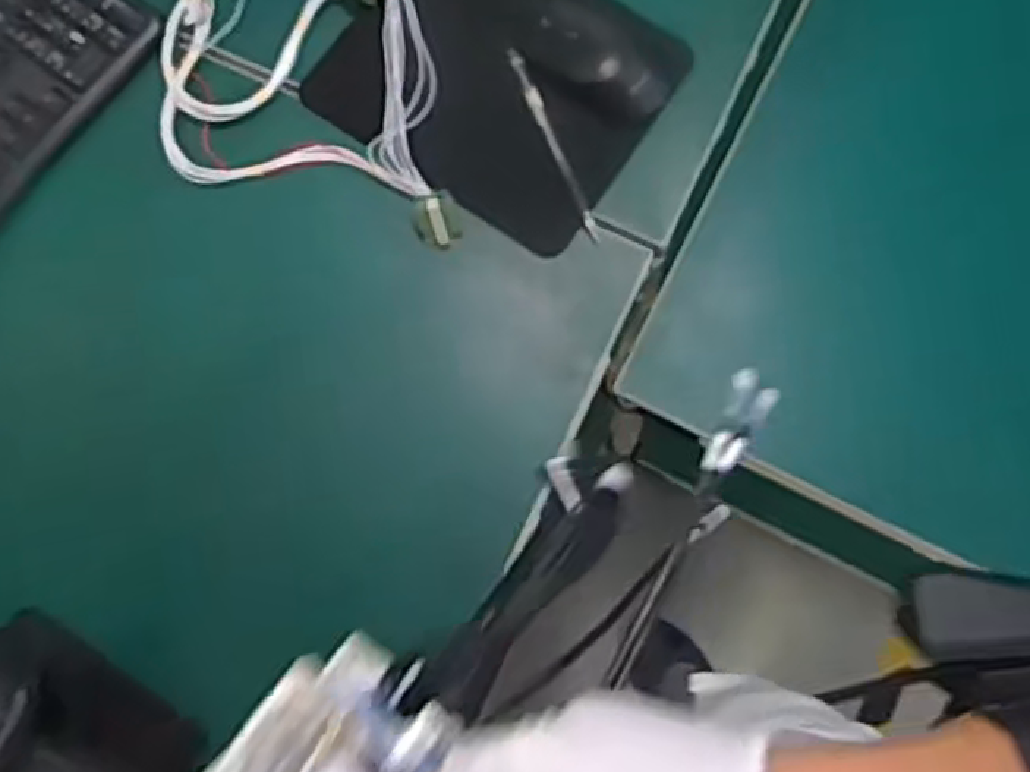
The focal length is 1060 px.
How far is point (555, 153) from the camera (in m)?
0.767
